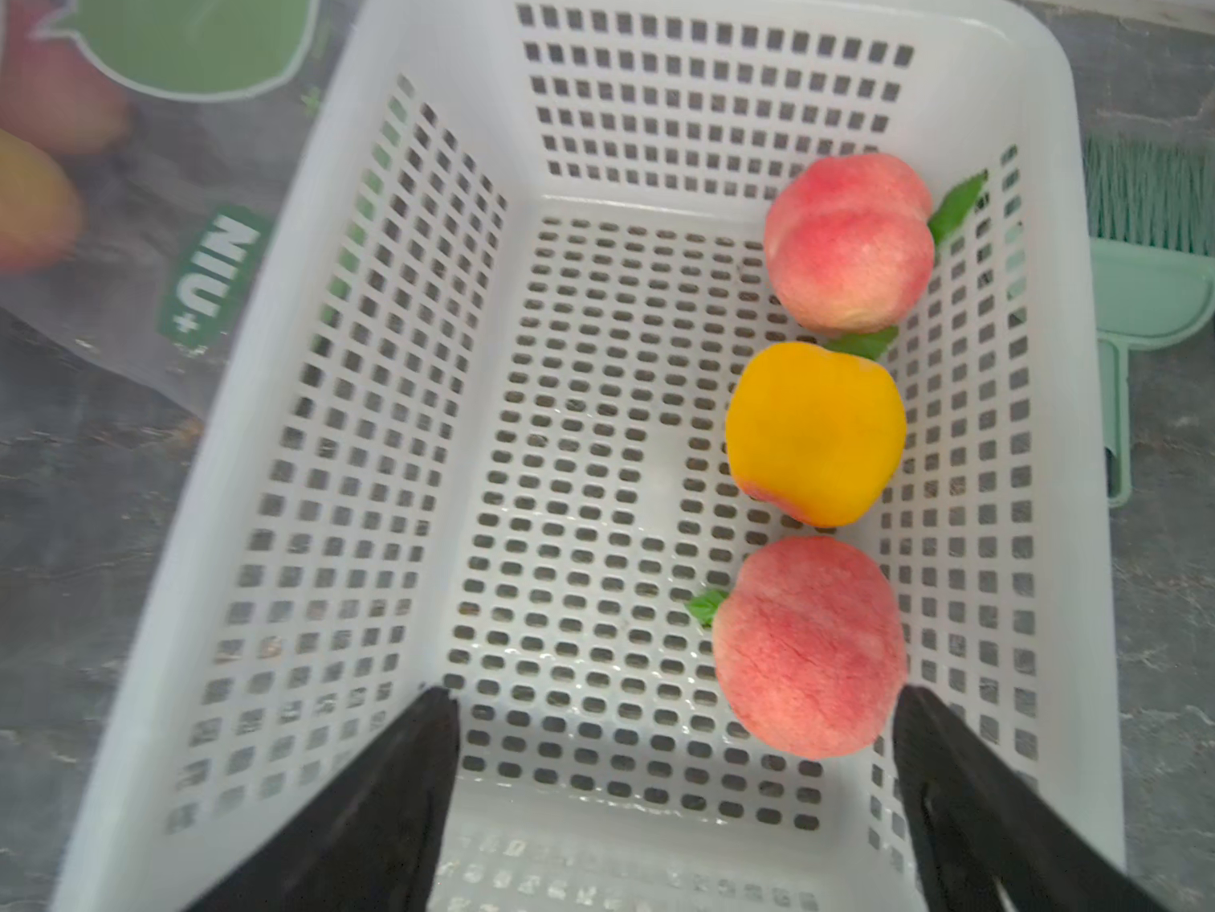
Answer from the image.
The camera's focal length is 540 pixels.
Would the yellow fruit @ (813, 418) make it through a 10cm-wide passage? yes
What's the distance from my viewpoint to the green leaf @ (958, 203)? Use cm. 22.3cm
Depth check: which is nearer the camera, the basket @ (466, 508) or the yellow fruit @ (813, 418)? the yellow fruit
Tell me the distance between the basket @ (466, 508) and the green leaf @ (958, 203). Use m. 0.254m
